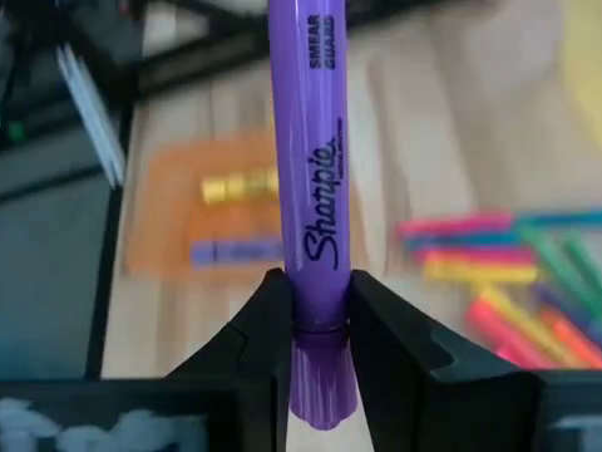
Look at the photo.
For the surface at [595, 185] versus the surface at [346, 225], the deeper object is the surface at [595, 185].
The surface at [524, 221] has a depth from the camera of 0.320 m.
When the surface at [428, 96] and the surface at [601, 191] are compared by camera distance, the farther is the surface at [428, 96].
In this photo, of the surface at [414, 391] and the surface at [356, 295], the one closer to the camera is the surface at [414, 391].
